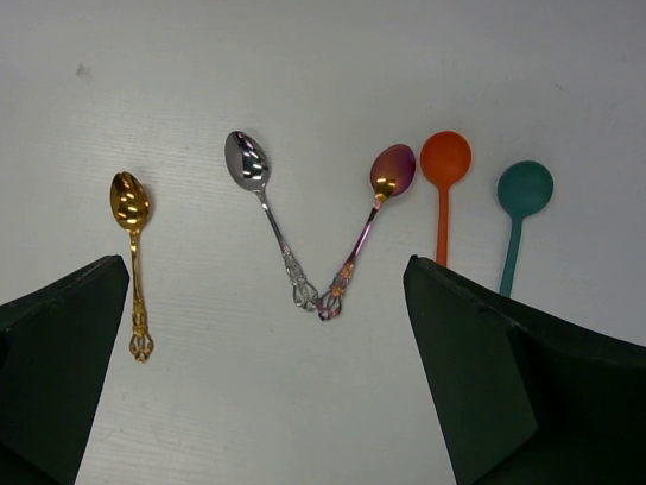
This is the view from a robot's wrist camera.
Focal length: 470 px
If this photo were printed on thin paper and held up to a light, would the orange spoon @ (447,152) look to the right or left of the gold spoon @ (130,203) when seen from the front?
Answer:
right
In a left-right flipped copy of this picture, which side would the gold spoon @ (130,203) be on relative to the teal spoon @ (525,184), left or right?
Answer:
right
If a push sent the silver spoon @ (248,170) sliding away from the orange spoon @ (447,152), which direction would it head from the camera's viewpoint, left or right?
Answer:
left
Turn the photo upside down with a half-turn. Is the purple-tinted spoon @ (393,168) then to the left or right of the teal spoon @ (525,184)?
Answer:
right
